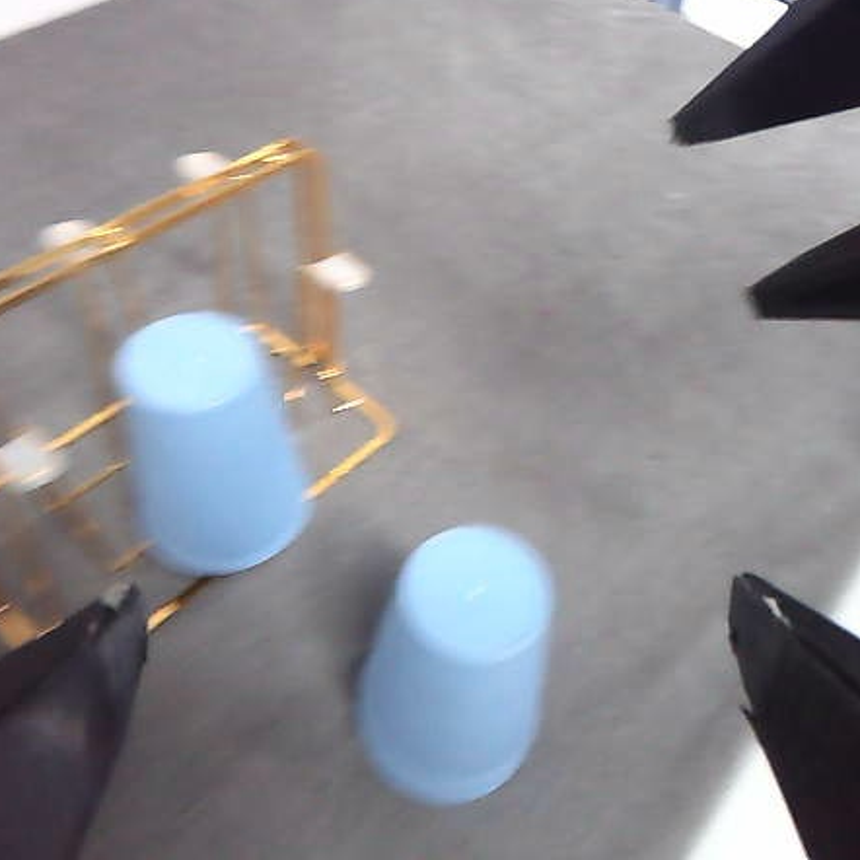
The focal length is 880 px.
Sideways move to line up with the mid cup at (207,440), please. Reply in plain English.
Seen from the wrist camera, the mid cup at (207,440) is offset from the fingertips by 0.097 meters to the left.
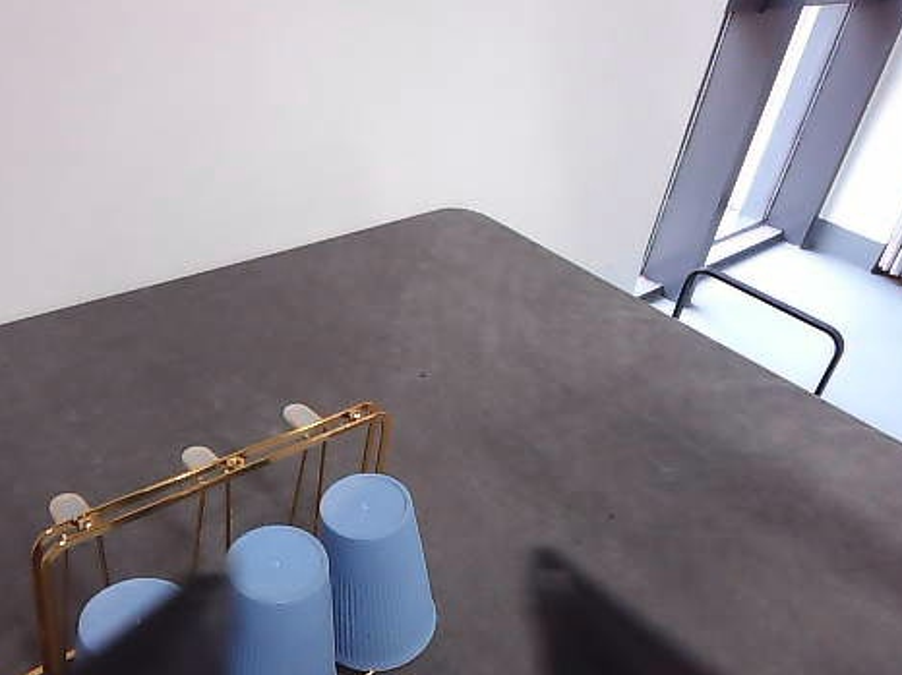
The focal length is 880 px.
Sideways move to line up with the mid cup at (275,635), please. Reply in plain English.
Seen from the wrist camera, the mid cup at (275,635) is offset from the fingertips by 0.059 meters to the left.
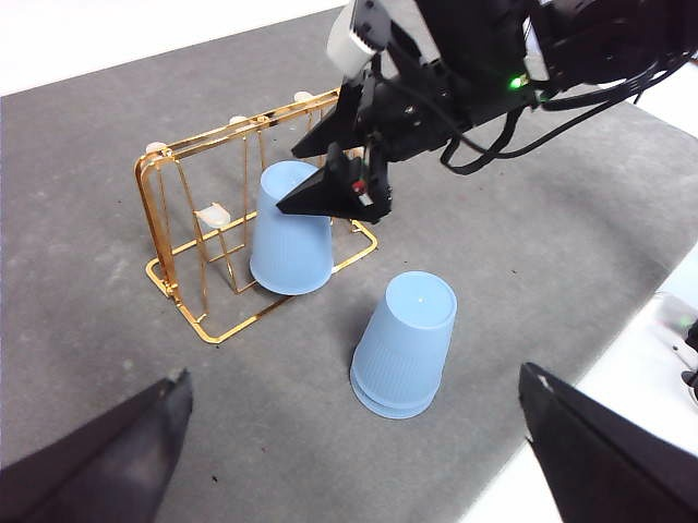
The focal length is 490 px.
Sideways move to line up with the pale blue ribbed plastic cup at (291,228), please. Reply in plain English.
Seen from the wrist camera, the pale blue ribbed plastic cup at (291,228) is offset from the fingertips by 0.057 meters to the left.
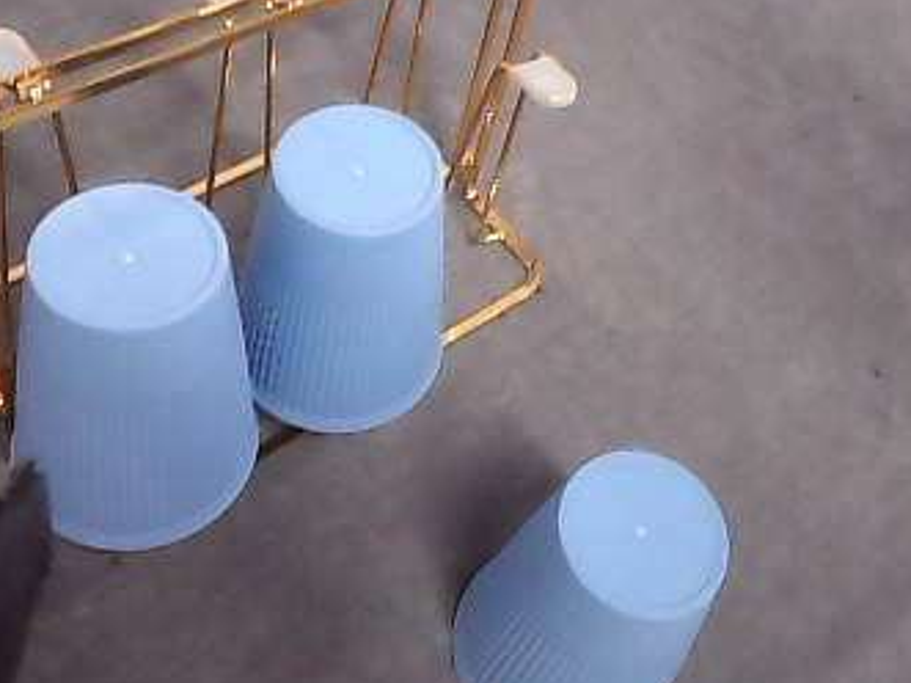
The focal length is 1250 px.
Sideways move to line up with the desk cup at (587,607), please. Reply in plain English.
Seen from the wrist camera, the desk cup at (587,607) is offset from the fingertips by 0.019 meters to the right.
